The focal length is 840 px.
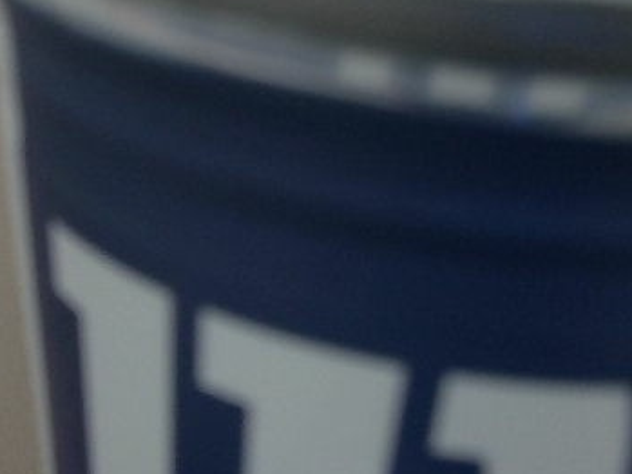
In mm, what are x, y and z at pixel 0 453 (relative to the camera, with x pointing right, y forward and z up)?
(-106, 278, -73)

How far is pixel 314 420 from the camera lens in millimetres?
135

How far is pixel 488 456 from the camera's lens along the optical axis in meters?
0.141

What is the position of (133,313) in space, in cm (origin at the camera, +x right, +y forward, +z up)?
(-3.2, 14.4, -1.3)

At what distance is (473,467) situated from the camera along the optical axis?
0.141 meters

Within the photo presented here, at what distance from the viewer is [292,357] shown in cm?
13.4

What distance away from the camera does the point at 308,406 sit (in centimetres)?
13.5

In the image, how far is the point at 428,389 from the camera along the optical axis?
13.7 centimetres

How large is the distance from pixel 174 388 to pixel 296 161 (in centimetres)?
4.3

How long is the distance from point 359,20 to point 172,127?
36mm

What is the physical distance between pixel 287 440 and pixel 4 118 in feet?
1.335

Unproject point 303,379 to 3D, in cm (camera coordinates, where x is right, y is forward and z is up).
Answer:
(-0.2, 13.4, -2.3)

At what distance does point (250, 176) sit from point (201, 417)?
0.133ft

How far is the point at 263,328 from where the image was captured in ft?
0.438

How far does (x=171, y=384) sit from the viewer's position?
0.139 metres

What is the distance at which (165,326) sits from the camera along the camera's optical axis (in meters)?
0.140
